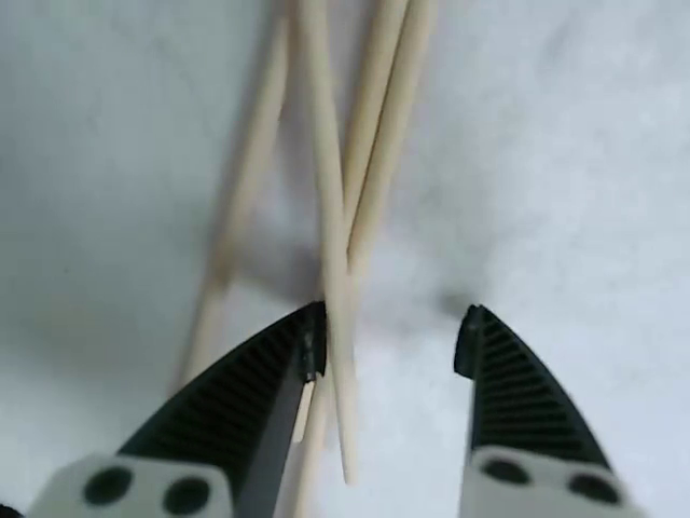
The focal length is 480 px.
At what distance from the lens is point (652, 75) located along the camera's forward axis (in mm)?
115

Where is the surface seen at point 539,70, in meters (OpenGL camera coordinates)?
(0.044, 0.045, -0.116)

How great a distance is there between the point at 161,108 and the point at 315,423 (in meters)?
0.104

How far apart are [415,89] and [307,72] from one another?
0.026 m

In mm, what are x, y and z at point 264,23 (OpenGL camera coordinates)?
(-22, 56, -117)

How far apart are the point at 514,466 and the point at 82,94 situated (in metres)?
0.130

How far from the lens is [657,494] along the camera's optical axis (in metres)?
0.172

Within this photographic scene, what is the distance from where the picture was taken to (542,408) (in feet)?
0.306

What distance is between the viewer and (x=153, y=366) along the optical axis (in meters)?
0.162

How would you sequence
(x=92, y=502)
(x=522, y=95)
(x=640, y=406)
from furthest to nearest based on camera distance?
(x=640, y=406), (x=522, y=95), (x=92, y=502)

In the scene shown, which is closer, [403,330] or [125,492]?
[125,492]

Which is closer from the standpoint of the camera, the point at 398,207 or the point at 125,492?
the point at 125,492

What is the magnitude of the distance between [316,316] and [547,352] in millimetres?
74

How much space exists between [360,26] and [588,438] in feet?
0.327

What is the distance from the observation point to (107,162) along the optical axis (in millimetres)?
133

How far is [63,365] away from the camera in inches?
6.42

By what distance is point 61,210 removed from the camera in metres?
0.139

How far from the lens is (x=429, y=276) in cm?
14.0

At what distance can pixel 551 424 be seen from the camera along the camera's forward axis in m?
0.089

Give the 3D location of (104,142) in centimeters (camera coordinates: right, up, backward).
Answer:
(-6.7, 3.1, -13.0)

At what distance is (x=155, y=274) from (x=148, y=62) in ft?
0.197

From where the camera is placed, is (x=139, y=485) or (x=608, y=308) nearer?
(x=139, y=485)

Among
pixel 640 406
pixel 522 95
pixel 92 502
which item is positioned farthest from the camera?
pixel 640 406
